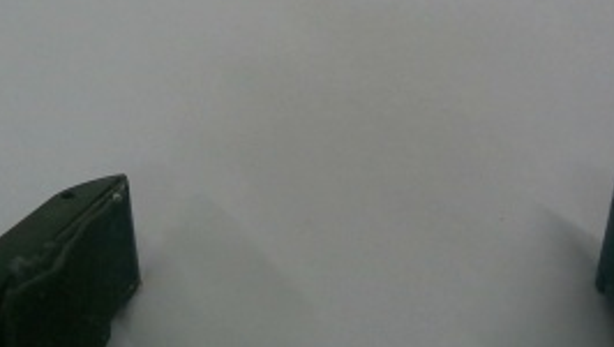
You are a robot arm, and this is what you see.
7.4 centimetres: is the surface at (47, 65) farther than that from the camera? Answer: yep
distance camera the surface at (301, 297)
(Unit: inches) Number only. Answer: 4.4
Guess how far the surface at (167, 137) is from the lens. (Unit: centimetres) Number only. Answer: 12.8
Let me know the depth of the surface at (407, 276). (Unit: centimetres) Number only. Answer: 11.3
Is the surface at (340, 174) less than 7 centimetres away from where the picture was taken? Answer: nope
